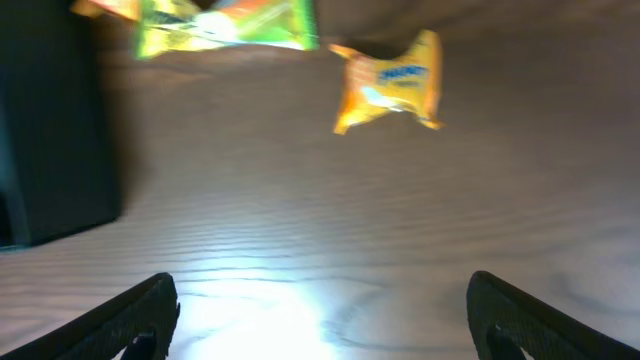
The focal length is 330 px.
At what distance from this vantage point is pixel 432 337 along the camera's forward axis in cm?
24.6

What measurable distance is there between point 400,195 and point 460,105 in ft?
0.256

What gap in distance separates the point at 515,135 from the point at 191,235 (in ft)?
0.837

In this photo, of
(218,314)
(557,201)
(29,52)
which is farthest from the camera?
(218,314)

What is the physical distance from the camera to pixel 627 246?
9.06 inches

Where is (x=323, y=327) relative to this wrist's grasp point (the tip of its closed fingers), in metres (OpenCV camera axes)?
(0.005, 0.081, 0.158)

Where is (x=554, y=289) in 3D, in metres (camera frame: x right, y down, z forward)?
(0.175, 0.082, 0.236)

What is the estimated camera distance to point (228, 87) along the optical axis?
0.247 metres

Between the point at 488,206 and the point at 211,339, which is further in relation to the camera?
the point at 211,339

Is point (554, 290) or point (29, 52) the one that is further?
point (554, 290)

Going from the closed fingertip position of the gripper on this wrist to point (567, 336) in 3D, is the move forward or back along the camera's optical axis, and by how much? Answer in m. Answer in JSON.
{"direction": "back", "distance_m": 0.038}

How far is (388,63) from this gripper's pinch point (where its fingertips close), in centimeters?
15.3

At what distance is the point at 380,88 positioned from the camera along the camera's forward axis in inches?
7.85

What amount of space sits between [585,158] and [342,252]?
0.612 feet

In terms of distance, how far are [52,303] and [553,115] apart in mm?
421

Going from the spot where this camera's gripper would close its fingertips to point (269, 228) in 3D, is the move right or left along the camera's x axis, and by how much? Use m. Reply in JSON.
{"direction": "left", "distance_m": 0.037}

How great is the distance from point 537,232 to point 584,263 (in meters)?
0.040

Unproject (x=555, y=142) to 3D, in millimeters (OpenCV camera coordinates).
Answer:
(170, -26, 230)

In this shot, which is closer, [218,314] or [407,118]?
[407,118]

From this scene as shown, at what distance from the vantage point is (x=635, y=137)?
8.86 inches

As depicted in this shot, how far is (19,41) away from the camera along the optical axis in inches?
7.56

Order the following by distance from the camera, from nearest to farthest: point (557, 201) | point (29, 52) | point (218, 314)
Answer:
point (29, 52), point (557, 201), point (218, 314)

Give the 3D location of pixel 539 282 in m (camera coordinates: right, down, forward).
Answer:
(0.164, 0.077, 0.237)

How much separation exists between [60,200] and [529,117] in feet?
1.057

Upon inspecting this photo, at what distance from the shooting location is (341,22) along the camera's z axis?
237mm

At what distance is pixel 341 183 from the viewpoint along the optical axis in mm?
244

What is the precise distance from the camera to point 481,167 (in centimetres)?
23.5
